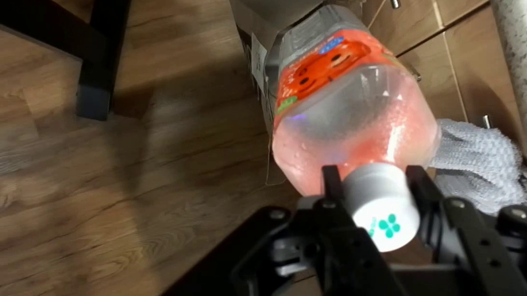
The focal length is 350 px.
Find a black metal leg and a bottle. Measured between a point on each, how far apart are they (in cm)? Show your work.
Black metal leg: pixel (99, 99), depth ~ 93.0 cm
Bottle: pixel (354, 121), depth ~ 18.1 cm
Gap in the image plane ~ 59.3 cm
Depth gap = 93.0 - 18.1 = 74.9 cm
Distance = sqrt(gap in the image plane**2 + depth gap**2) = sqrt(59.3**2 + 74.9**2) = 95.5 cm
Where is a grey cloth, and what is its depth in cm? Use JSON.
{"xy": [483, 175], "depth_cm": 37.4}
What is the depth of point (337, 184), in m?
0.145
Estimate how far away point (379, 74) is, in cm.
18.3
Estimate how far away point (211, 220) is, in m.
1.078
